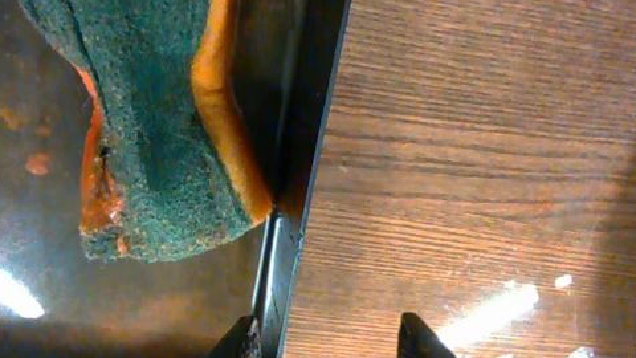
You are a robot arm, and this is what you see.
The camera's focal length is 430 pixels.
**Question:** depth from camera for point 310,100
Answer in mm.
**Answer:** 129mm

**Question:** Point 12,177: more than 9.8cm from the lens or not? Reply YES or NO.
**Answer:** YES

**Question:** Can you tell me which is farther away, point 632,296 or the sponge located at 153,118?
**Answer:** Point 632,296

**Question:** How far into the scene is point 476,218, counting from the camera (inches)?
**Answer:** 6.5in

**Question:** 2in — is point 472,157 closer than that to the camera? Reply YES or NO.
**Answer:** NO

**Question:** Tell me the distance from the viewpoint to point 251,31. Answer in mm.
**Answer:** 136mm

